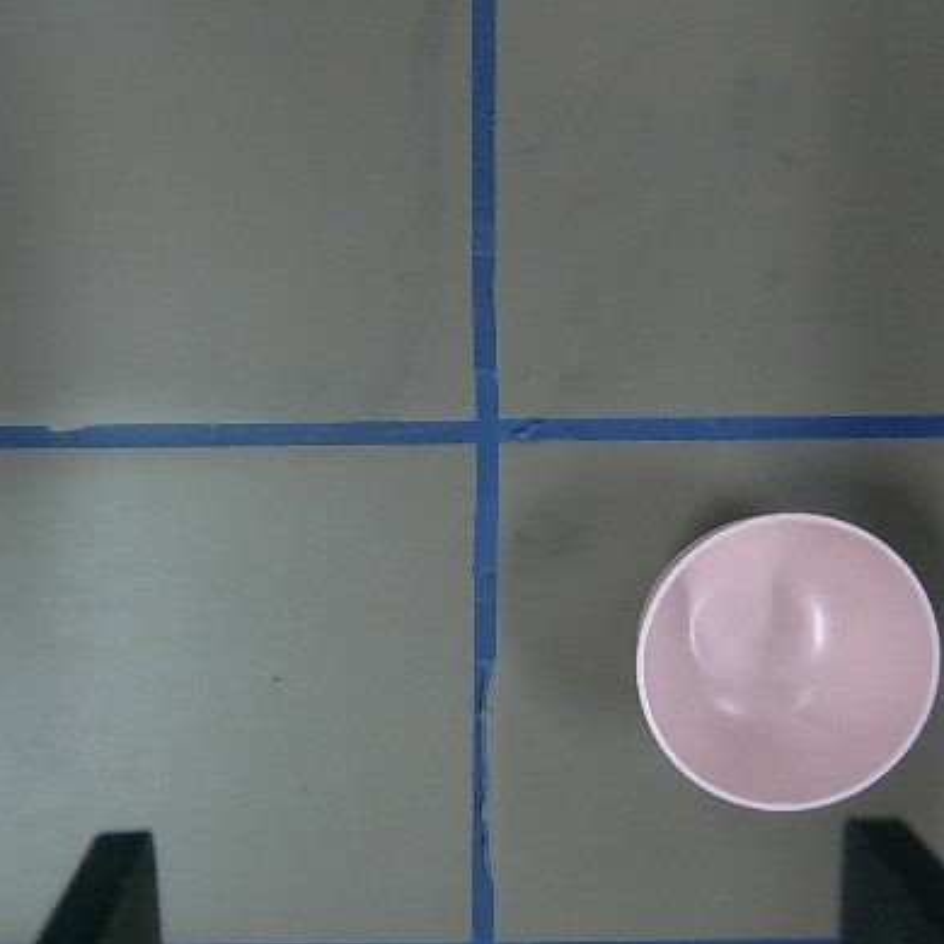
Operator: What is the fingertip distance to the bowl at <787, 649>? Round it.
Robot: 36 cm
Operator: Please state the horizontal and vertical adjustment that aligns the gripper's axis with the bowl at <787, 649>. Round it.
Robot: 15 cm to the right / 6 cm down
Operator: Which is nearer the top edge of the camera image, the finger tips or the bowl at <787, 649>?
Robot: the bowl at <787, 649>
